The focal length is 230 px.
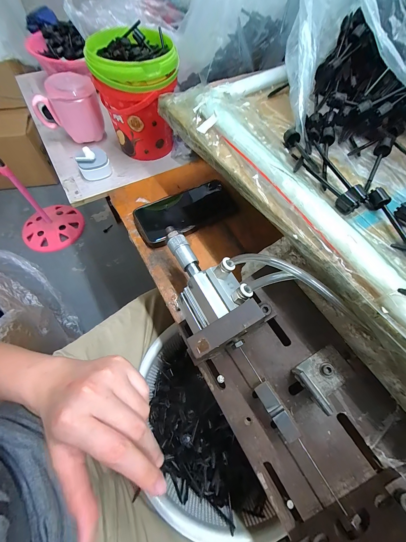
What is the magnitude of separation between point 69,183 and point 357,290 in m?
0.46

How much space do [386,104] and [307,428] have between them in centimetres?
35.3

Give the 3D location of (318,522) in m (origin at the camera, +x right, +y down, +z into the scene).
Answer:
(0.096, 0.210, 0.191)

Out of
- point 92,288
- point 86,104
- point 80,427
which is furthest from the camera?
point 92,288

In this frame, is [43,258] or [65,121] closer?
[65,121]

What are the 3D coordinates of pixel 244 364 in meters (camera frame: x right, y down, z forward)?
(0.046, 0.103, 0.250)

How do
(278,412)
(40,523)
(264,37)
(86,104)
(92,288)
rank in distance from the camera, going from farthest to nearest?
1. (92,288)
2. (86,104)
3. (264,37)
4. (40,523)
5. (278,412)

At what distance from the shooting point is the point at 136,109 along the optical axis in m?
0.36

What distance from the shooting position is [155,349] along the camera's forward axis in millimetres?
456

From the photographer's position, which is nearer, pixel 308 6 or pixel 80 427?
pixel 80 427

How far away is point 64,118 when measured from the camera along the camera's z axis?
41.9 centimetres

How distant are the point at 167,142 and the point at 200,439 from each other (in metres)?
0.52

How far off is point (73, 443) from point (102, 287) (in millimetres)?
1066

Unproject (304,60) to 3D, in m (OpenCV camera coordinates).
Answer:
(0.109, -0.226, 0.245)

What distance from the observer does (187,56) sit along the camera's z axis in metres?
0.42

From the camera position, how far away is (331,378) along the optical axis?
22.3cm

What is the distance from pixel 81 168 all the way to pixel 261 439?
471 millimetres

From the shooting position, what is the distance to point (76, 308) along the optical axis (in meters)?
1.12

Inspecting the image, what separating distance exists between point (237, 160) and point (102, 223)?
3.907ft

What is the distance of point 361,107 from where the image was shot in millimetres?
254

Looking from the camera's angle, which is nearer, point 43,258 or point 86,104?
point 86,104

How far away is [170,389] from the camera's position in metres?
0.43

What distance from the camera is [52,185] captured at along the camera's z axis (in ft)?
4.57
